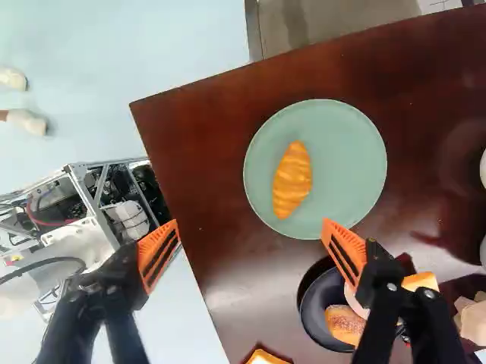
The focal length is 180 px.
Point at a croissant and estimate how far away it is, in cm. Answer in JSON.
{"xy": [292, 180], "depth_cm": 30.8}
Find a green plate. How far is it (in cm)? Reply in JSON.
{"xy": [345, 164], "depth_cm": 33.4}
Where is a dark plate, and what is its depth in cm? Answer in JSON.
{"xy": [311, 307], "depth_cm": 41.4}
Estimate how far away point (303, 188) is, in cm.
31.1
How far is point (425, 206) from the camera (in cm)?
35.4
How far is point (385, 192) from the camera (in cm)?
35.2
